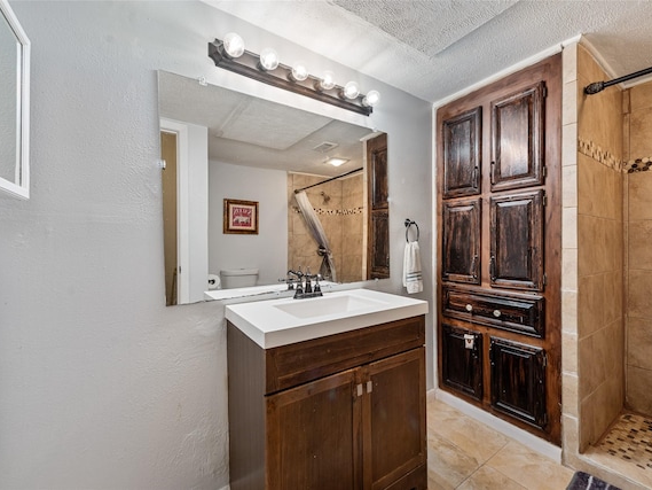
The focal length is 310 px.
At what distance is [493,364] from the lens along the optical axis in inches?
78.2

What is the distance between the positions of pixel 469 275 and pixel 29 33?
2.44 metres

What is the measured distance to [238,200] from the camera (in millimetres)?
1565

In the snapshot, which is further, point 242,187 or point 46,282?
point 242,187

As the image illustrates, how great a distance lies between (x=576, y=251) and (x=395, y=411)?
4.06 feet

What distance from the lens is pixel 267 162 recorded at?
1.67 metres

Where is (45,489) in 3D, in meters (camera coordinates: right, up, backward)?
(-1.00, -0.87, -1.13)

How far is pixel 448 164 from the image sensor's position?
224 centimetres

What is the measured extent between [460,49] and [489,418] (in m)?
2.28

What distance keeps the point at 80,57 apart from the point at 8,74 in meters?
0.33

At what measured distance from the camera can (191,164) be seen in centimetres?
144

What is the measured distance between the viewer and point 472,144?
6.79 feet

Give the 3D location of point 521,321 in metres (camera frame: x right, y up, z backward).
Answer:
(1.17, -0.46, -1.82)

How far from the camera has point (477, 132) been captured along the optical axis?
6.69 ft

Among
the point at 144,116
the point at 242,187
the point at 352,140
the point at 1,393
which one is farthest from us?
the point at 352,140

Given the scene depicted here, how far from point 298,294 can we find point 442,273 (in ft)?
3.86

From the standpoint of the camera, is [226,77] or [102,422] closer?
[102,422]

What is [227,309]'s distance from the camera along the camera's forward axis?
4.83ft

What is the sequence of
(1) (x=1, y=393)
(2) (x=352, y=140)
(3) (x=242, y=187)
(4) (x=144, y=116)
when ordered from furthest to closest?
1. (2) (x=352, y=140)
2. (3) (x=242, y=187)
3. (4) (x=144, y=116)
4. (1) (x=1, y=393)

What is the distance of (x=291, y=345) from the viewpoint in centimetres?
115

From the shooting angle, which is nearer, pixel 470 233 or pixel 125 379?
pixel 125 379

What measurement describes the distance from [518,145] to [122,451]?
2.50 meters

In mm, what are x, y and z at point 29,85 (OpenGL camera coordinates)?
(-969, 520, -1031)
